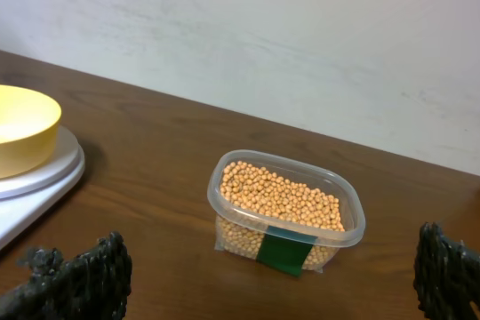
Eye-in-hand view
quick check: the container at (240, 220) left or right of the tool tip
left
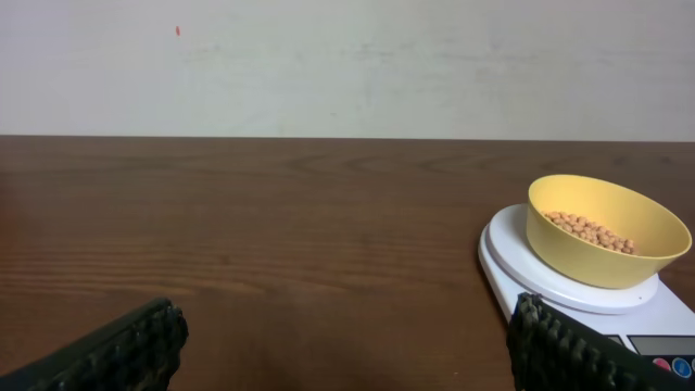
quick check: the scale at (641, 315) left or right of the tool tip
right
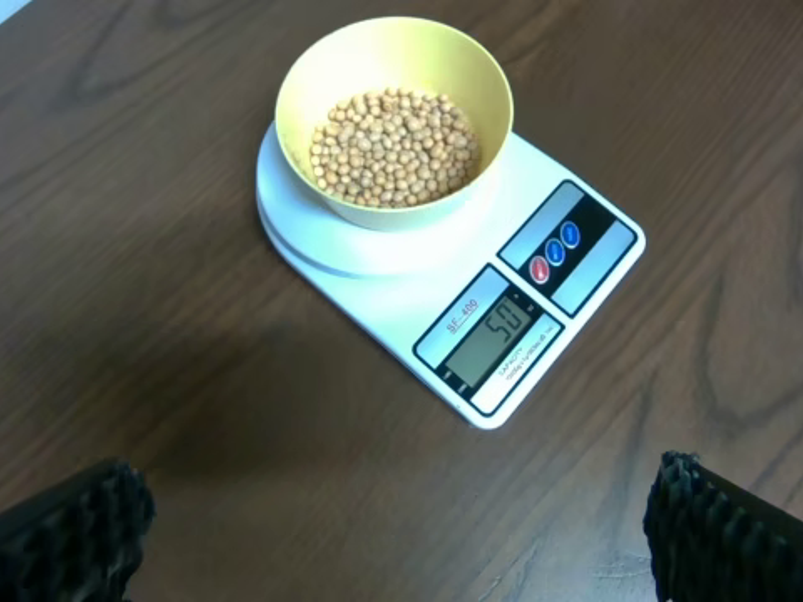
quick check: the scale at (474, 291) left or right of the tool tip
right
